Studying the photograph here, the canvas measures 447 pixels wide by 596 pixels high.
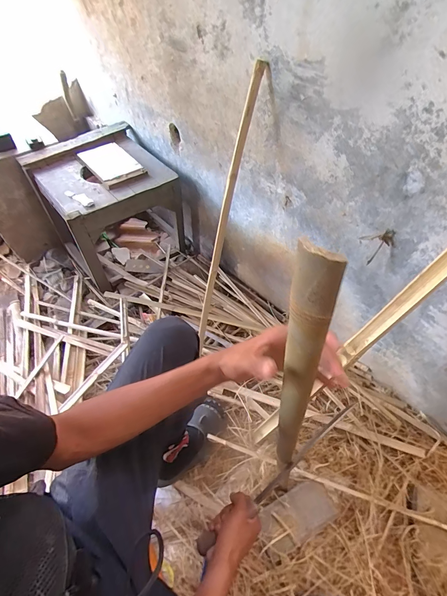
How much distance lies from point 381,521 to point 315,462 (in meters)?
0.191

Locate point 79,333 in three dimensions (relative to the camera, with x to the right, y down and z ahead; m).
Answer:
(-0.516, 0.129, 1.069)

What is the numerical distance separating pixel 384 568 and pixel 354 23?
1104 millimetres

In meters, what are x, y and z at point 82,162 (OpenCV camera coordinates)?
(-0.504, -0.484, 1.065)

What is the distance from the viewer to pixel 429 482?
0.790 meters

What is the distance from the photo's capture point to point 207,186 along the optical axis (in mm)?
1051

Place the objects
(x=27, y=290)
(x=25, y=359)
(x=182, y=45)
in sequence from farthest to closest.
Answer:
(x=27, y=290) > (x=25, y=359) > (x=182, y=45)

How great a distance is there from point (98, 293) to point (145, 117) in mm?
682

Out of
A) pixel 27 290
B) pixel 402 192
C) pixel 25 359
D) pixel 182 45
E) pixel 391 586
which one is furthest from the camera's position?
pixel 27 290

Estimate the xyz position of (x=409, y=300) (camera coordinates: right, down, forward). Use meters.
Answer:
(0.350, 0.004, 0.559)

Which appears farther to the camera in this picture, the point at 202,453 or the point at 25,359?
the point at 25,359

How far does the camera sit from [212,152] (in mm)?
942

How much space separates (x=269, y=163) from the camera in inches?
31.55

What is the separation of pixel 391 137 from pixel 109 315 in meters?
1.005

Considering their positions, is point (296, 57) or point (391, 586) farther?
point (391, 586)

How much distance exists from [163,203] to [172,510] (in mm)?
947

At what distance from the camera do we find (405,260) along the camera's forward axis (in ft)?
2.183

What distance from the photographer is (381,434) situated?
34.03 inches

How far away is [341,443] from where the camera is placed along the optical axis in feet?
2.843

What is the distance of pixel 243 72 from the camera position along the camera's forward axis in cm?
69.6

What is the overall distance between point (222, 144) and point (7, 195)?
79.6 centimetres

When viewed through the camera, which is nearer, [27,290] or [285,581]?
[285,581]

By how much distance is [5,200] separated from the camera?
1074 millimetres
